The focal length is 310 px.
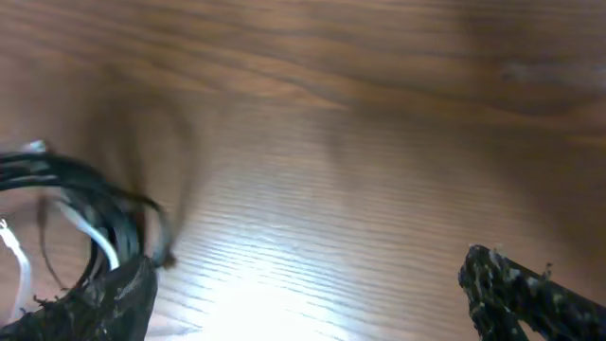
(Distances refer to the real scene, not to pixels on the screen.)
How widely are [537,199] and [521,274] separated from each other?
0.559 ft

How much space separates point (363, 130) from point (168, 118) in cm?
15.2

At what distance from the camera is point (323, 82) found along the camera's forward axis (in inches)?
9.00

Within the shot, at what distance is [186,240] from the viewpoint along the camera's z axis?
0.776 feet

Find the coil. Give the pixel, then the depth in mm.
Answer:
[77,208], 243 mm

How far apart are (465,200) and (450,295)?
0.219 feet

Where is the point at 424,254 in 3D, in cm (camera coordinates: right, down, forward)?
(8.8, 6.0, 21.5)

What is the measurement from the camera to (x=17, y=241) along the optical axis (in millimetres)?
254

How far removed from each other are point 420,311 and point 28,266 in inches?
12.30

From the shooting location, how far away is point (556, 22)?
21.1 cm

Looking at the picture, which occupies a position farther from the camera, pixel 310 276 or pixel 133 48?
pixel 133 48

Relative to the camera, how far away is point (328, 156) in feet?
0.742

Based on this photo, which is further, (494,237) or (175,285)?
(175,285)

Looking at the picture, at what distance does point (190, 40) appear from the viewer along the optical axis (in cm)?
24.3

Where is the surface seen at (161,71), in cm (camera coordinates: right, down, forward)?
(-11.1, -7.8, 24.4)

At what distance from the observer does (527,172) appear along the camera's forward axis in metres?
0.209

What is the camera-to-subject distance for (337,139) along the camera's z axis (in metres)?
0.226

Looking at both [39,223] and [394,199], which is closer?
[394,199]
